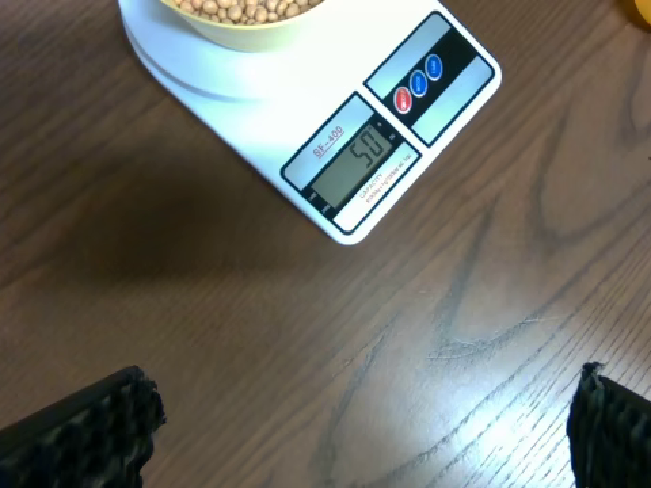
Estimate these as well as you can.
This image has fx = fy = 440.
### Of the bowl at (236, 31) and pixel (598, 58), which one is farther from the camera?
pixel (598, 58)

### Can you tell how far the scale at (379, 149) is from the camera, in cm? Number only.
26.2

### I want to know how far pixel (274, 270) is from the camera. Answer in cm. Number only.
27.4

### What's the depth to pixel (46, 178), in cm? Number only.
28.2

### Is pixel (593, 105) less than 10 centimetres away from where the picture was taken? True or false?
false

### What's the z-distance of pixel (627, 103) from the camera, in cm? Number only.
28.0

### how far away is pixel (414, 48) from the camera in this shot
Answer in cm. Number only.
26.4

